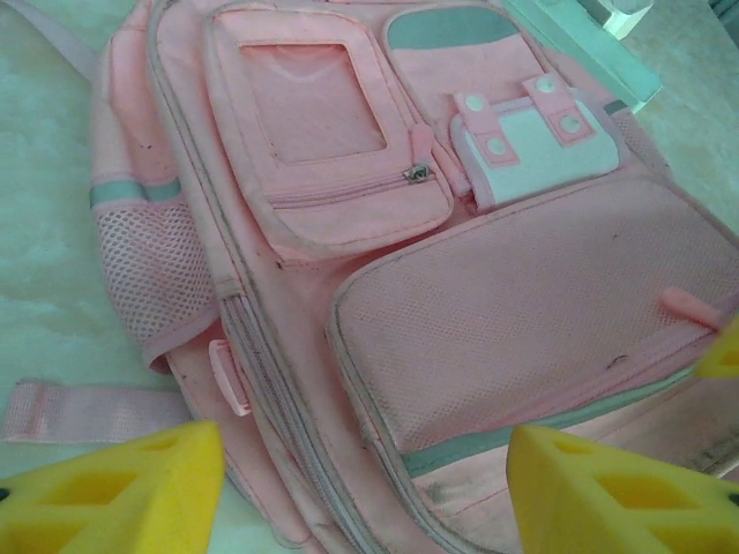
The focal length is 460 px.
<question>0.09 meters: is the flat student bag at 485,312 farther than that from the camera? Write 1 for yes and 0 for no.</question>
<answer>1</answer>
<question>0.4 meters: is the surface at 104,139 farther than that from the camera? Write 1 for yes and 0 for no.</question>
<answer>0</answer>
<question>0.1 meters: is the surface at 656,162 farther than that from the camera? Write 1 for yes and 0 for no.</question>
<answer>1</answer>
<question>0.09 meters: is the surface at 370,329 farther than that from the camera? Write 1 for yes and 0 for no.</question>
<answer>1</answer>
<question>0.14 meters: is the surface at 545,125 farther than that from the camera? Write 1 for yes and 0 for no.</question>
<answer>1</answer>
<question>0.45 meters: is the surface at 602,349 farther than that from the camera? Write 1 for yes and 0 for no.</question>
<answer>0</answer>
